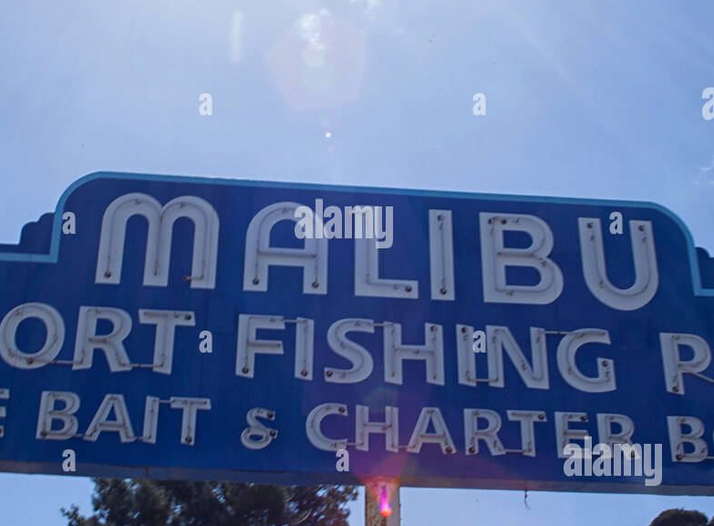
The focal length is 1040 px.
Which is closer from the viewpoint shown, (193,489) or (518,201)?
(518,201)

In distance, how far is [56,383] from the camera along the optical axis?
9866 millimetres

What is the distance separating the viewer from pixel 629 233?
11.2 metres

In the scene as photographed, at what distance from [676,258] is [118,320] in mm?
5856

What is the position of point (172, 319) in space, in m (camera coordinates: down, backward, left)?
(0.55, -10.24, 1.82)

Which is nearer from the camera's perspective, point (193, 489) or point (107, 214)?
point (107, 214)

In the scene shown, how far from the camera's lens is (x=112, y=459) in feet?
31.4

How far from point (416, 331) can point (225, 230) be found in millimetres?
2235

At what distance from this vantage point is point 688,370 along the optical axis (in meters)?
10.5

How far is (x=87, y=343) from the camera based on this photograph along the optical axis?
395 inches

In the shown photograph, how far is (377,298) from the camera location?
10573mm

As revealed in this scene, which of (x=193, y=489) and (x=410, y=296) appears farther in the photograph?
(x=193, y=489)

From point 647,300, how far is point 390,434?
311 cm

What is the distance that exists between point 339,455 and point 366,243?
2303mm

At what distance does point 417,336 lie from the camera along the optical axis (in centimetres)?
1040

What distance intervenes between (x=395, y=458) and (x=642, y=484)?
2372mm

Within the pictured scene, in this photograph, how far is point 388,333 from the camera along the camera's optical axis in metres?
10.4

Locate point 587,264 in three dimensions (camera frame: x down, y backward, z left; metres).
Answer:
(0.01, -10.95, -2.43)

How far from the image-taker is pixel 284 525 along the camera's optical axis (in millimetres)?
24739

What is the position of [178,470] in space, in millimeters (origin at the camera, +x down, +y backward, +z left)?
(1928, -9621, 1661)

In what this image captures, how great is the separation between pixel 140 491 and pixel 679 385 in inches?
681
